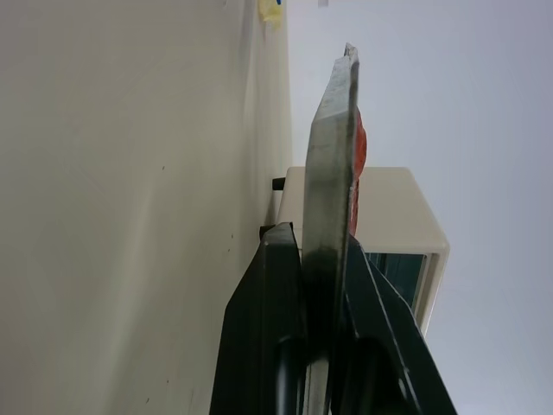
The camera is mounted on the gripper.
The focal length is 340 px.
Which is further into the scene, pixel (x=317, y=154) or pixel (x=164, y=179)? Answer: pixel (x=164, y=179)
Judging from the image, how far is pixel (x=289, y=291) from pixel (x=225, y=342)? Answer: 1.5 cm
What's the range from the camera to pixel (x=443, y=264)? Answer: 30.9 cm
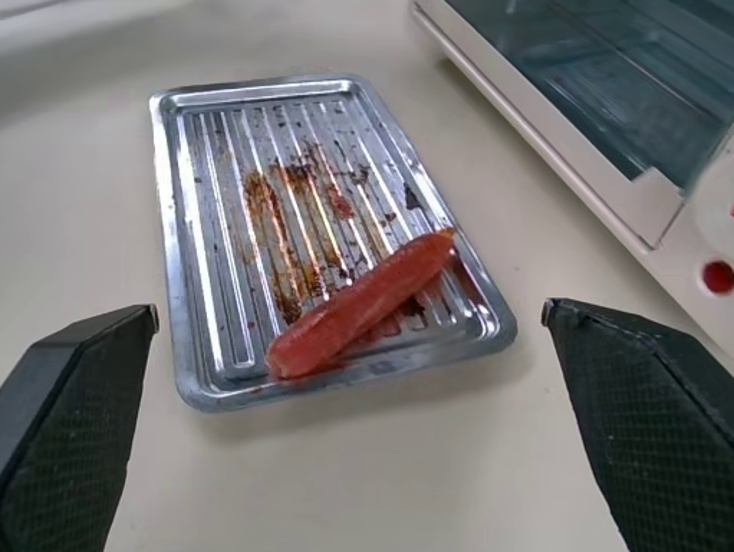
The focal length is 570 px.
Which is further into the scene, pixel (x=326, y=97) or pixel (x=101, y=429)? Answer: pixel (x=326, y=97)
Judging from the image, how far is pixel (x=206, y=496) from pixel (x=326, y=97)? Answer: 25.8 cm
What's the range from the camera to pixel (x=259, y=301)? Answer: 23.7 cm
